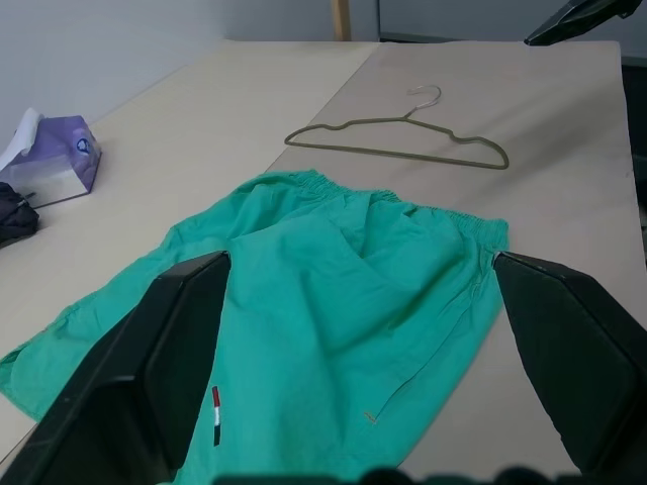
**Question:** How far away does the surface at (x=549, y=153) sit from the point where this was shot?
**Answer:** around 42.4cm

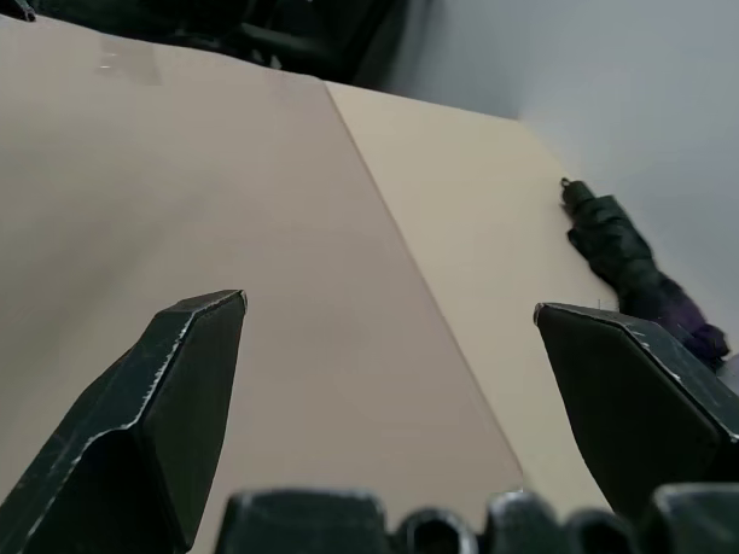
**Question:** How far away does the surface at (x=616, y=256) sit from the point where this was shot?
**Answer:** around 54.0cm

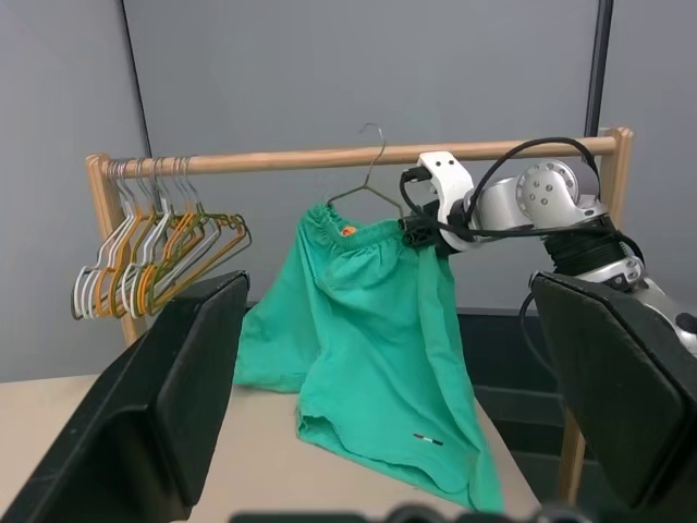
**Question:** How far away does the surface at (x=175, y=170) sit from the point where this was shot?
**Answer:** around 60.2cm

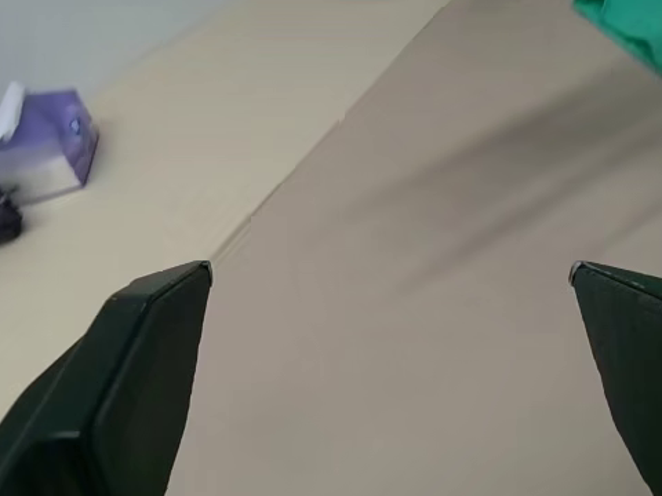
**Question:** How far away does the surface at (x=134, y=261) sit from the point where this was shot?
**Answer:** around 43.4cm

